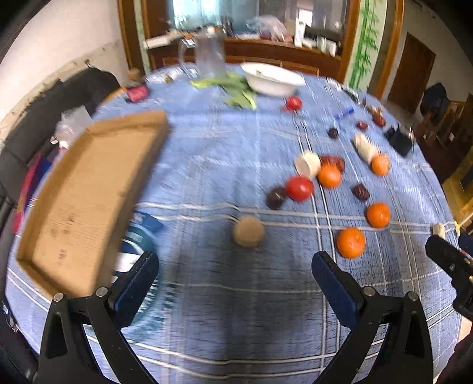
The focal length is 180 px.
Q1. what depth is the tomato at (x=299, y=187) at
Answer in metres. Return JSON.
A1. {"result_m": 0.191}

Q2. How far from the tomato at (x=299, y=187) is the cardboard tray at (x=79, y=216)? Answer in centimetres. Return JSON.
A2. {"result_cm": 29.0}

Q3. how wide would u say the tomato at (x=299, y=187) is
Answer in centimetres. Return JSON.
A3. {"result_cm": 3.0}

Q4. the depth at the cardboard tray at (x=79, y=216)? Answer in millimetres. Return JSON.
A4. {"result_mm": 183}

